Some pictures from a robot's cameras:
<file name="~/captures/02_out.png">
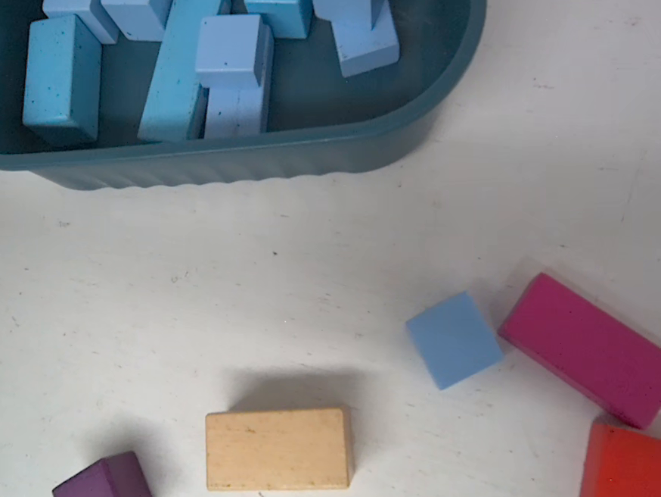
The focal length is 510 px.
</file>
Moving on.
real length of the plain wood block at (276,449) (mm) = 61
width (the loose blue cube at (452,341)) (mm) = 30
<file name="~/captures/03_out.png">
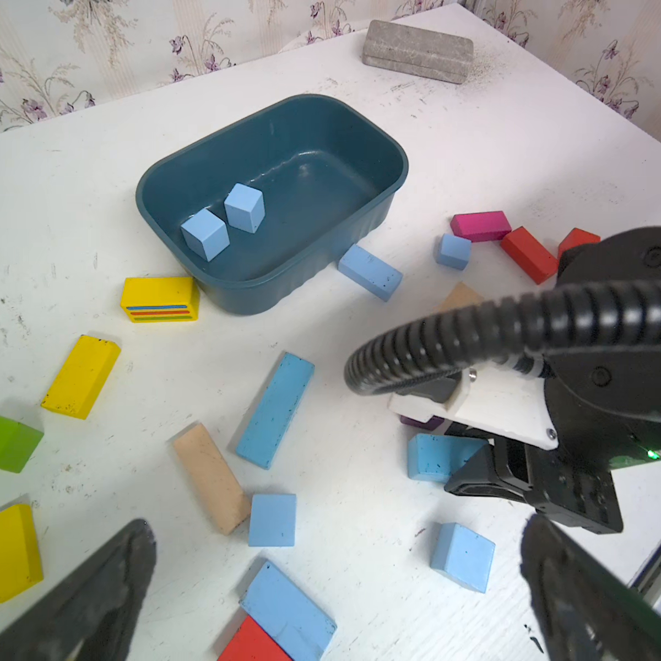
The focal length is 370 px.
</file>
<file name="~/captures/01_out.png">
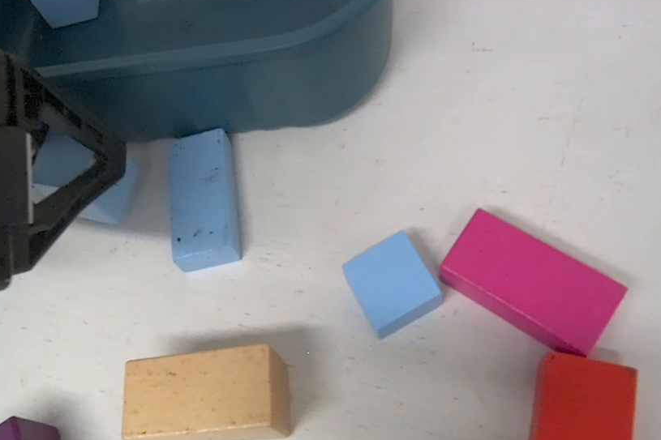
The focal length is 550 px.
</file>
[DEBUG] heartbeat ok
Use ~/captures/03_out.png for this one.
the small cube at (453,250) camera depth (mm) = 391
